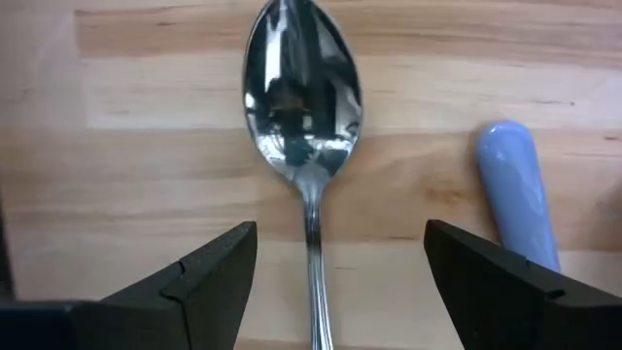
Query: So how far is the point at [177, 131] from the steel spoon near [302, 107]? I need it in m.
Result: Roughly 0.052 m.
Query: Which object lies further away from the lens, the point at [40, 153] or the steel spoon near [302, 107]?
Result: It would be the point at [40, 153].
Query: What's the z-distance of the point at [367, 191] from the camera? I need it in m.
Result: I'd estimate 0.114 m.
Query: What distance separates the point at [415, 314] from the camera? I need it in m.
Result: It's roughly 0.120 m from the lens.
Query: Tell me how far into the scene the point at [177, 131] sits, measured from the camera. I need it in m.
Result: Roughly 0.119 m.
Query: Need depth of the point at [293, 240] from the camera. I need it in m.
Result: Roughly 0.121 m.
